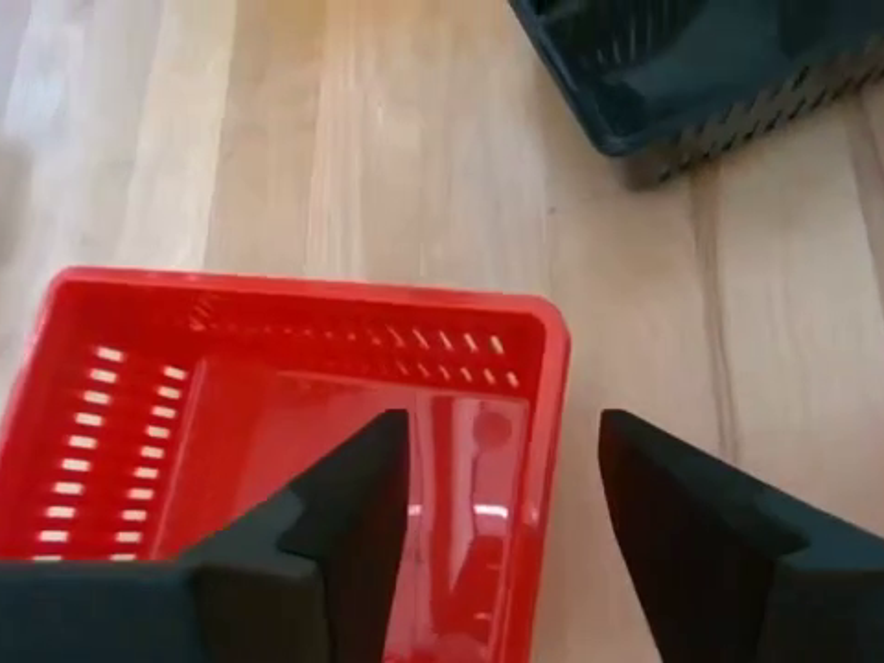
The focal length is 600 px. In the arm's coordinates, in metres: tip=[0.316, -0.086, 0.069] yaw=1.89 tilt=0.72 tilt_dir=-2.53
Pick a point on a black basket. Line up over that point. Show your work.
Black basket: at (687, 74)
Going straight down, the gripper lands at: (520, 458)
Gap right in the image: about 0.057 m
Gap up in the image: about 0.137 m
Image right, in the arm's axes = (cos(yaw), sin(yaw)) = (cos(1.89), sin(1.89)) = (-0.314, 0.949)
Image up, in the arm's axes = (-sin(yaw), cos(yaw)) = (-0.949, -0.314)
Move = gap right * image right + gap up * image up = 0.057 * (-0.314, 0.949) + 0.137 * (-0.949, -0.314) = (-0.148, 0.011) m
Target = tip + move = (0.316, -0.086) + (-0.148, 0.011) = (0.168, -0.075) m
Length of the move = sqrt((-0.148)^2 + 0.011^2) = 0.148 m
Lined up before moving (within 0.02 m)? 0.148 >= 0.02, so no
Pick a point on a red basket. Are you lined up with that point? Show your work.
Red basket: at (199, 380)
Going straight down, the gripper lands at: (520, 458)
Gap right in the image: about -0.128 m
Gap up in the image: about 0.041 m
Image right, in the arm's axes = (cos(yaw), sin(yaw)) = (cos(1.89), sin(1.89)) = (-0.314, 0.949)
Image up, in the arm's axes = (-sin(yaw), cos(yaw)) = (-0.949, -0.314)
Move = gap right * image right + gap up * image up = -0.128 * (-0.314, 0.949) + 0.041 * (-0.949, -0.314) = (0.001, -0.134) m
Target = tip + move = (0.316, -0.086) + (0.001, -0.134) = (0.317, -0.220) m
Length of the move = sqrt(0.001^2 + (-0.134)^2) = 0.134 m
Lined up (within 0.02 m)? 0.134 >= 0.02, so no
